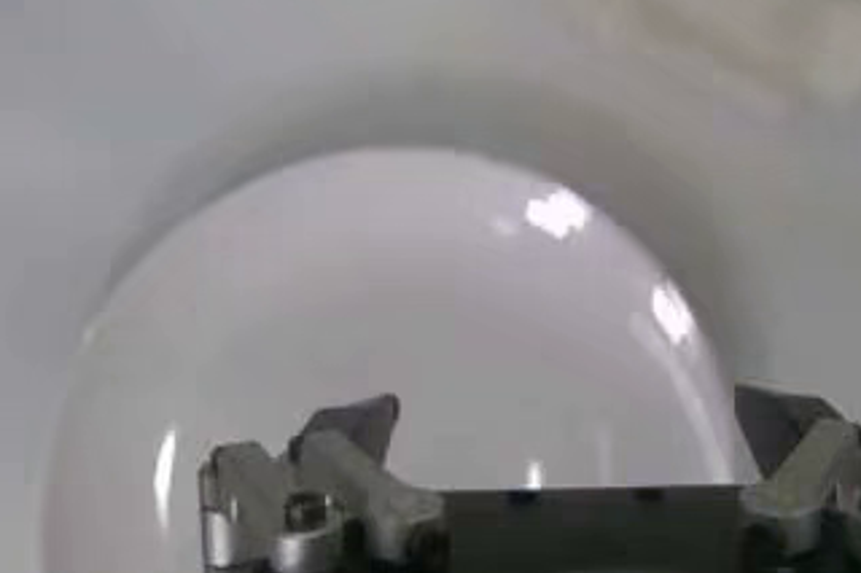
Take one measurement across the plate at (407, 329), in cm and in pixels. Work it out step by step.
Physical size ≈ 28.7 cm
Opposite edges: (43, 518), (655, 266)
Apparent size = √((655 - 43)² + (518 - 266)²) = 662 px
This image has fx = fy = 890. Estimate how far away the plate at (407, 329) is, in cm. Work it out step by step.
Depth = focal length · physical size / apparent size = 890 · 28.7 / 662 = 38.6 cm
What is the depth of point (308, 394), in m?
0.416
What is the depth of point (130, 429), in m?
0.389
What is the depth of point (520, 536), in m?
0.156
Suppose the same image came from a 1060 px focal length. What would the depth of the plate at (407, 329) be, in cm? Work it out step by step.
Depth = focal length · physical size / apparent size = 1060 · 28.7 / 662 = 46.0 cm
